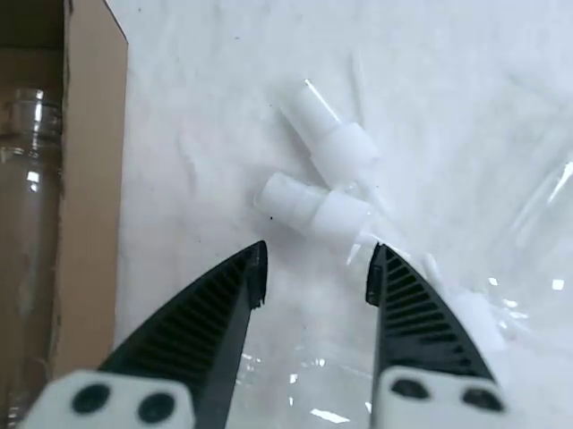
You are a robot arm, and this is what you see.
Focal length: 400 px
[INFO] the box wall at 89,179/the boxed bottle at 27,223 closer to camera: The box wall
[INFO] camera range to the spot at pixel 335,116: 16.6 cm
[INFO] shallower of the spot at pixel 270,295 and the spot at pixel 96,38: The spot at pixel 96,38
